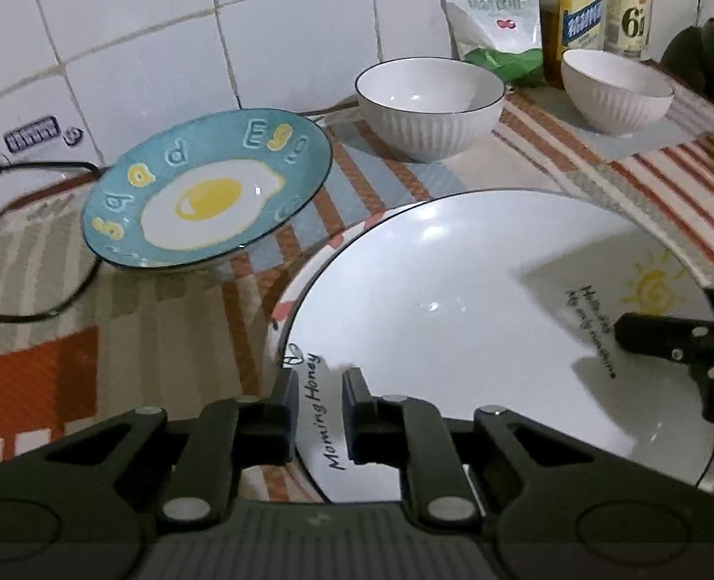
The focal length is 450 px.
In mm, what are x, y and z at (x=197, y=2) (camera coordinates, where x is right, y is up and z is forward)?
(-134, 251, 317)

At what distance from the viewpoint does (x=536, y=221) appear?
0.216 meters

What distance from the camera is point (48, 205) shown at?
1.168ft

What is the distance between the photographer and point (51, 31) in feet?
0.907

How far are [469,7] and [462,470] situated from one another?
45.6cm

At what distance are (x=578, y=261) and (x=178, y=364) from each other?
22.2cm

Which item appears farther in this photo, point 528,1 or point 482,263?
point 528,1

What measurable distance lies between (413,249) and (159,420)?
0.143 meters

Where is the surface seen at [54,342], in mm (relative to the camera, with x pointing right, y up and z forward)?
(-202, -38, 253)

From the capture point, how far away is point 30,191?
0.368 m

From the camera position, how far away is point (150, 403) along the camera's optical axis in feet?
0.731

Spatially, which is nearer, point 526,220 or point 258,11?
point 526,220

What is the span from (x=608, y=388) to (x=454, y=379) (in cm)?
7.4

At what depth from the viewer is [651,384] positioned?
0.549 feet

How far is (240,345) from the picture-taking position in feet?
0.806

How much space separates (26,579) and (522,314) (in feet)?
0.678

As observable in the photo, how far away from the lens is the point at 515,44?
0.396m

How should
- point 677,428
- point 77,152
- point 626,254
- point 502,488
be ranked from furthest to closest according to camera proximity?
point 77,152, point 626,254, point 677,428, point 502,488

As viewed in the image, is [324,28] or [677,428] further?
[324,28]

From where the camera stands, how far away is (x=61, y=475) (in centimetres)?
6.0

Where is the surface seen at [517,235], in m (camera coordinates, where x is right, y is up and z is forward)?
(0.081, 0.027, 0.215)

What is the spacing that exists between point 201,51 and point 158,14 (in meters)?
0.055

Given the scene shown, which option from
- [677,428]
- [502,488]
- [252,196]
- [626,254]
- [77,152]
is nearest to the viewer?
[502,488]
